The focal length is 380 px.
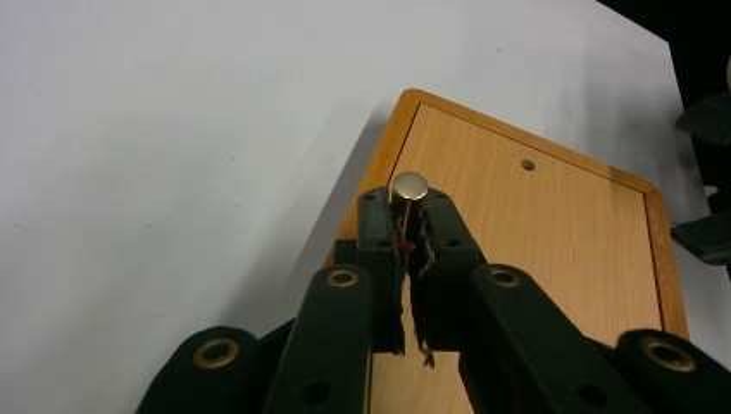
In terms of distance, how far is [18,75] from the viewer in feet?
0.43

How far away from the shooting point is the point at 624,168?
22.4cm

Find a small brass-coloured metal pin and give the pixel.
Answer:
(411, 190)

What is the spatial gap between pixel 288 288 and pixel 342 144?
0.225ft

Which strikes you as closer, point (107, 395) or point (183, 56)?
point (107, 395)

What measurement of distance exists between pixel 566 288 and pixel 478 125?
0.08m

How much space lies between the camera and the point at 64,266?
108 millimetres

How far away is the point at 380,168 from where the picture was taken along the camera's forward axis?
13.1 cm

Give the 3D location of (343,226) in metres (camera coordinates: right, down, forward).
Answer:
(-0.007, 0.006, 0.117)

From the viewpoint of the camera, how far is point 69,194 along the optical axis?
11.8 cm

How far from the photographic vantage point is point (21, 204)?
113 mm

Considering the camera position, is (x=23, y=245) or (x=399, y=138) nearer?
(x=23, y=245)

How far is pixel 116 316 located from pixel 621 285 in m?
0.17

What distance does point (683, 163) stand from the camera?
248mm

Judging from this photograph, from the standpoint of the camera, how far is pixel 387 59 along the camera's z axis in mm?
201

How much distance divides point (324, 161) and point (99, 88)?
0.09 metres

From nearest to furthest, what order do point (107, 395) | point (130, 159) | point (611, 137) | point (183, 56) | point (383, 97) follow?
point (107, 395), point (130, 159), point (183, 56), point (383, 97), point (611, 137)

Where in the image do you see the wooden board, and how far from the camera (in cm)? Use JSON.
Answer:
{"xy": [552, 233], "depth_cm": 14.4}

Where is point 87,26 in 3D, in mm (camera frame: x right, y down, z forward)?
(-113, -74, 151)
